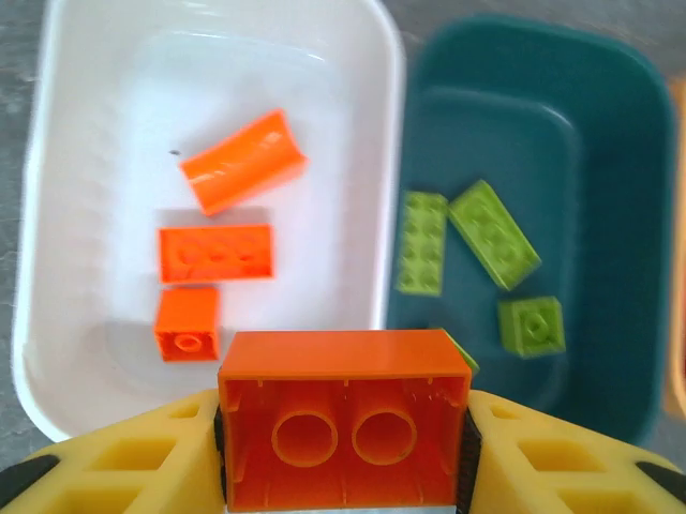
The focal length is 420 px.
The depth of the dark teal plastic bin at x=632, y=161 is 26 cm.
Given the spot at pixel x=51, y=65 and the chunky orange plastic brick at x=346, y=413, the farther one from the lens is the spot at pixel x=51, y=65.
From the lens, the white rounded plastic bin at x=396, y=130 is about 21 cm away.
